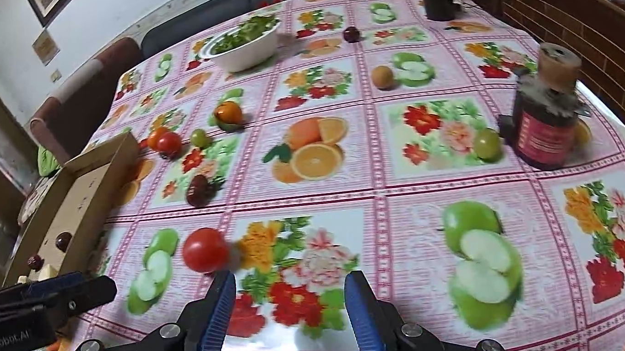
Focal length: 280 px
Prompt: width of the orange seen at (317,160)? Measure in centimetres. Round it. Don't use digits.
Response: Four centimetres

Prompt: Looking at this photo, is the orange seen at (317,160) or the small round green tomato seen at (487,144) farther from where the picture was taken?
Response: The orange

